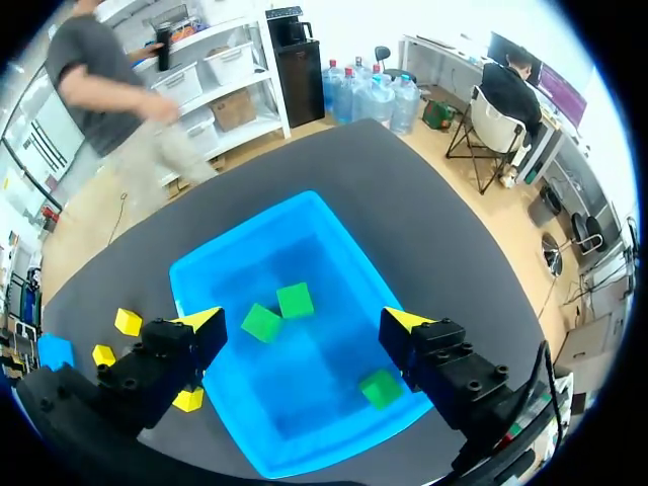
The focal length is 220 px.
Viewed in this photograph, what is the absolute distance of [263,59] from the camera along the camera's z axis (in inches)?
38.07

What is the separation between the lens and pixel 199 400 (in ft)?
0.559

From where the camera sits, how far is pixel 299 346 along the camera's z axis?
202 mm

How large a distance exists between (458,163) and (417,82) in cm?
131.3

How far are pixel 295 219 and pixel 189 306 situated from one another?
14.1cm

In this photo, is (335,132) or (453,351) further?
(335,132)

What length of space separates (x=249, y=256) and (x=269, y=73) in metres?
1.282

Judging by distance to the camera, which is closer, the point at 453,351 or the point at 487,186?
the point at 453,351

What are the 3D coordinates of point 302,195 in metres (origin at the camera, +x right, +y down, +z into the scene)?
(-0.009, -0.039, 0.203)

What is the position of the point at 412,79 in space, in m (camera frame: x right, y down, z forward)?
(0.751, -1.167, 1.139)

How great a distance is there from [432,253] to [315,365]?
7.44 inches

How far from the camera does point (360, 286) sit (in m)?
0.212

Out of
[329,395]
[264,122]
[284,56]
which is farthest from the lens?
[264,122]

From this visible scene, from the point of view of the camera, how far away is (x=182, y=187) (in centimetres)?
132.2

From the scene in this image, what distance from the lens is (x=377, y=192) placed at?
0.939ft

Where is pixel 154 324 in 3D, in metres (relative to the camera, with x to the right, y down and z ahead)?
(-0.065, 0.037, 0.066)

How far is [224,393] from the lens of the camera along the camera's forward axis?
143 millimetres

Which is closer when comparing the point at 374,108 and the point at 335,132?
the point at 335,132

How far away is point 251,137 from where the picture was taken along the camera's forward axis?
1340 mm

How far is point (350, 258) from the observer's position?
0.176m

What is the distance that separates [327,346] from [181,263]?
0.553ft

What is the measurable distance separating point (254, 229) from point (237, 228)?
0.017 m

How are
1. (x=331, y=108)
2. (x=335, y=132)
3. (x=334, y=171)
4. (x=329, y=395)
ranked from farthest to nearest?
(x=331, y=108), (x=335, y=132), (x=334, y=171), (x=329, y=395)
